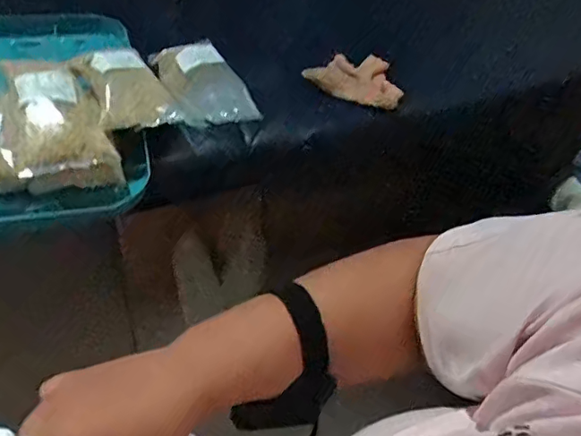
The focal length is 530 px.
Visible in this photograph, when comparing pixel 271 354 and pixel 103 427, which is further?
pixel 271 354

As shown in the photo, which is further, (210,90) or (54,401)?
(210,90)

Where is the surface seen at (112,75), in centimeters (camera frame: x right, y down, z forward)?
(-19.5, -15.6, 58.0)

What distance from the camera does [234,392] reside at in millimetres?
374

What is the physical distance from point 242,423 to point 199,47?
0.47 metres

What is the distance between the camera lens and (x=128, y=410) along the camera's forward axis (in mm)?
348

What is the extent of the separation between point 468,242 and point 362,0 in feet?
2.76

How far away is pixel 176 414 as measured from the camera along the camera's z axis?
1.183ft

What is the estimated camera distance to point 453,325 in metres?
0.34

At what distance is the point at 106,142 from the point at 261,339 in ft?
0.93

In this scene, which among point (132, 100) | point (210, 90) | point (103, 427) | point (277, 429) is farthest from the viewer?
point (210, 90)

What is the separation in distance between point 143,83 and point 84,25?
0.18 metres

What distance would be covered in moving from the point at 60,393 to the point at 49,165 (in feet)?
0.76

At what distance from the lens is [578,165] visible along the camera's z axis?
84.7 cm

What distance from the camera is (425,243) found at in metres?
0.43

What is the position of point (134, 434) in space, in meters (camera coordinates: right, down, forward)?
(-0.102, 0.143, 0.348)

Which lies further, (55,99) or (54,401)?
(55,99)

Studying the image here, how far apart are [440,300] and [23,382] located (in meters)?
1.05

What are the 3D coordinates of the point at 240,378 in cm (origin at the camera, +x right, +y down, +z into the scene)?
(-3.5, 11.3, 37.2)

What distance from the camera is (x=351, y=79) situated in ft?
2.33

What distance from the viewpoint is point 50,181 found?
516 millimetres

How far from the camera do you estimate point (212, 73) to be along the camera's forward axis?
664mm

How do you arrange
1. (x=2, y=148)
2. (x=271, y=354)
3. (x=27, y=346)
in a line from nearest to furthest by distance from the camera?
1. (x=271, y=354)
2. (x=2, y=148)
3. (x=27, y=346)
